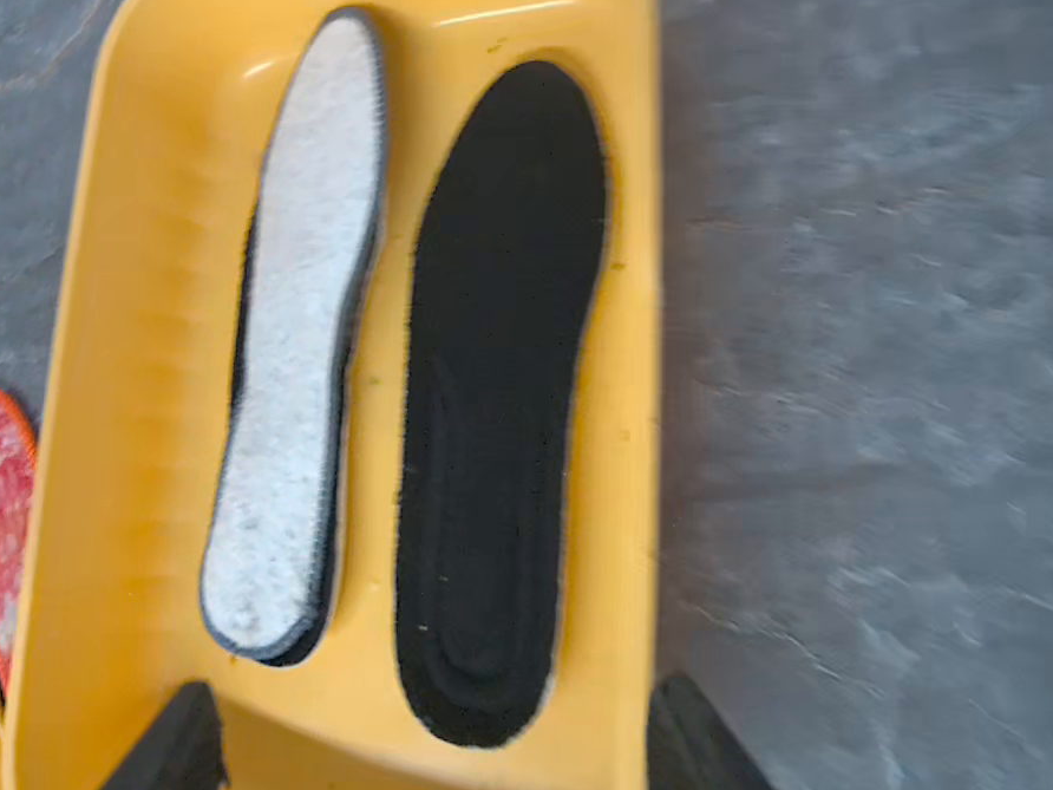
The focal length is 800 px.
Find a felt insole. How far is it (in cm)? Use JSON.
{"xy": [516, 214], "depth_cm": 30.8}
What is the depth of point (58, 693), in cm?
32.0
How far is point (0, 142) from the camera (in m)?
0.519
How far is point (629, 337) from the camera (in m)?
0.223
